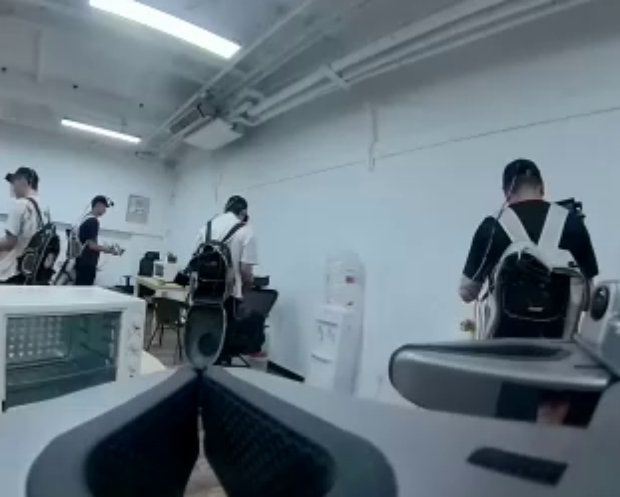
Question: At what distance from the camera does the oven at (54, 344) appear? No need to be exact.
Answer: 0.7 m

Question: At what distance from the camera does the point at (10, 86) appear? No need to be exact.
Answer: 2.5 m

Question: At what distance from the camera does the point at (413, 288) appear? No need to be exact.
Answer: 2.5 m

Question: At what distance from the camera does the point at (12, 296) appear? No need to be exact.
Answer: 0.4 m

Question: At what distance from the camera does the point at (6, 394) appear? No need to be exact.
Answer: 0.4 m

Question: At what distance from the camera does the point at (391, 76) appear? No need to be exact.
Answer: 2.7 m

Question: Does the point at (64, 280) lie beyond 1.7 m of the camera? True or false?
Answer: true

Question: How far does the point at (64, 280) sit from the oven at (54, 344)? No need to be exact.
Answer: 2.9 m

